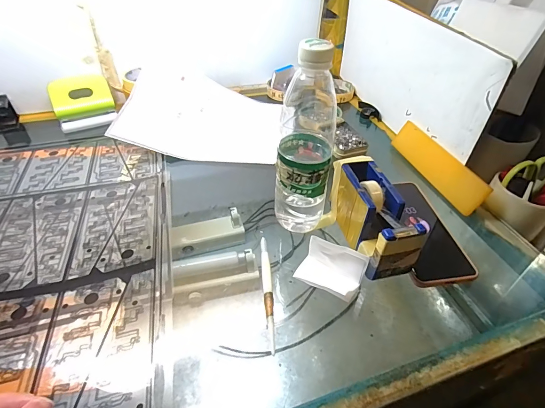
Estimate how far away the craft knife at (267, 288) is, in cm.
34.4
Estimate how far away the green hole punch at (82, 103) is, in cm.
58.4
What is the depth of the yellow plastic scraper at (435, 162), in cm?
49.5
